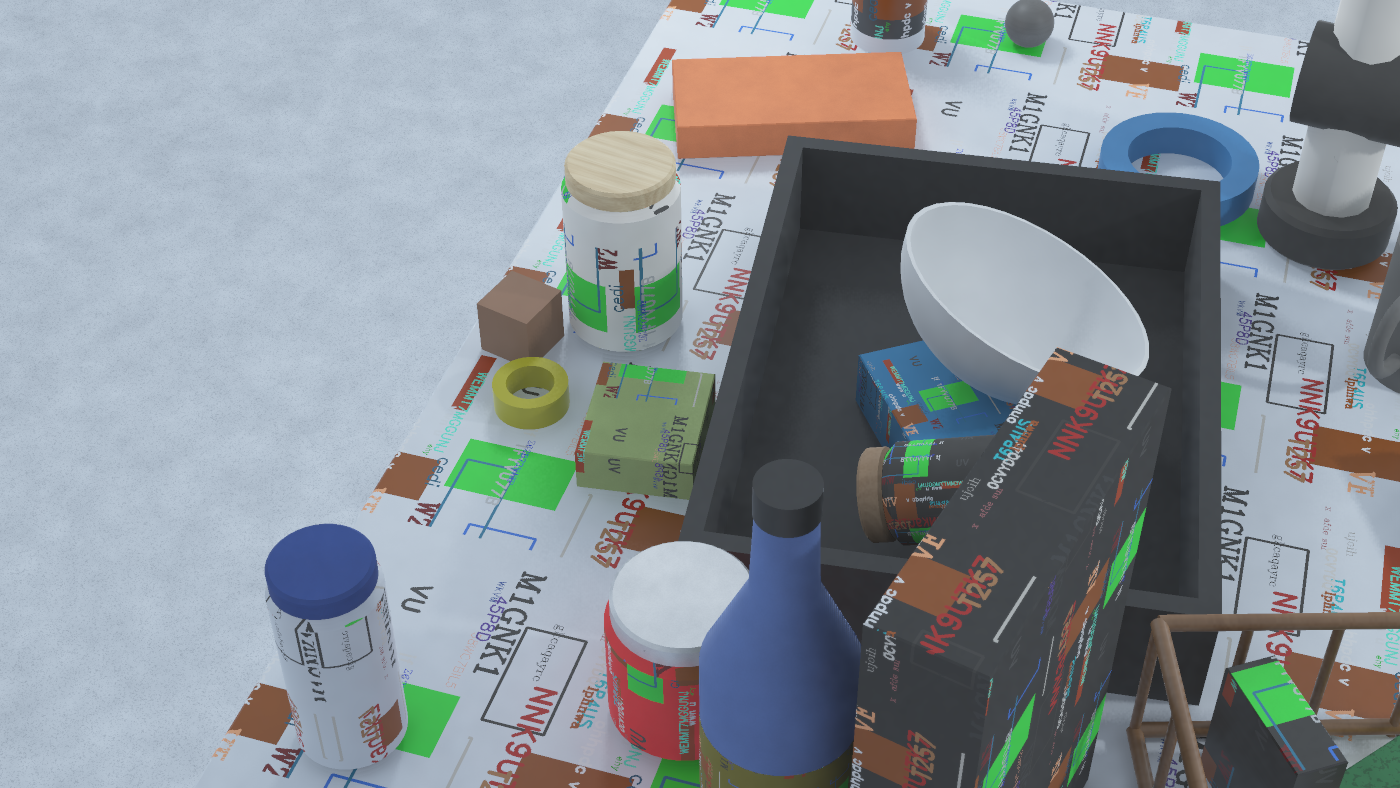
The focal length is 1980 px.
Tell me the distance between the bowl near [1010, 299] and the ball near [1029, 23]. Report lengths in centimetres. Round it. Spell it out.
thirty-eight centimetres
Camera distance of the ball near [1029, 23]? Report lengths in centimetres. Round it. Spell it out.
one hundred fifty-nine centimetres
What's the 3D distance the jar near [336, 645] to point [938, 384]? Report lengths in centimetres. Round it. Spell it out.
forty-three centimetres
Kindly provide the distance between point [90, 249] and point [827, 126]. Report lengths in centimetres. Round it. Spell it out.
one hundred forty-one centimetres
